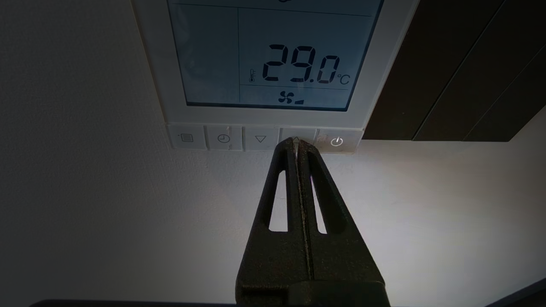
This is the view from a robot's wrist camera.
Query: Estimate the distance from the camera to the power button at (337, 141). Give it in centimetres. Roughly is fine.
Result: 12 centimetres
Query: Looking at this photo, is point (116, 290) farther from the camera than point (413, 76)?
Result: Yes
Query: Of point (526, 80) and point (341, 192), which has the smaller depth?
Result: Point (526, 80)
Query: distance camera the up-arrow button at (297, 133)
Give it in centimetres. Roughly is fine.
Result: 11 centimetres
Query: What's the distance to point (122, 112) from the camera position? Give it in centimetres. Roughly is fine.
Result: 13 centimetres
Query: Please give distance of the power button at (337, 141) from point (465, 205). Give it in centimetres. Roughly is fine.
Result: 14 centimetres
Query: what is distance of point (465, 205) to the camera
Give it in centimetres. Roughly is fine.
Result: 20 centimetres
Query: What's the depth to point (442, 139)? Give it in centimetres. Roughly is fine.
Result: 14 centimetres
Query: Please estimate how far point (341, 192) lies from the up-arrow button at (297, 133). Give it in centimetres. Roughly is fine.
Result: 8 centimetres
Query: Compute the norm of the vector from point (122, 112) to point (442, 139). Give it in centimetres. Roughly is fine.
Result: 15 centimetres
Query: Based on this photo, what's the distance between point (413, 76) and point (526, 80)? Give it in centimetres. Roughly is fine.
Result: 5 centimetres
